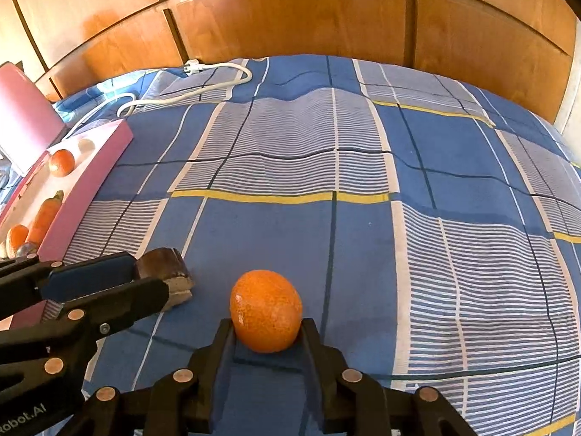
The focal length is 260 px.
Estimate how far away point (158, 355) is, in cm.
12.8
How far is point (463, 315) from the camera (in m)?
0.110
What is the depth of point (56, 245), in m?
0.172
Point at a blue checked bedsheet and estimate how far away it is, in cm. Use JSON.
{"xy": [437, 229], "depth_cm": 14.2}
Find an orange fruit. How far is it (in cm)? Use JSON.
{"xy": [266, 307], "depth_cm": 10.7}
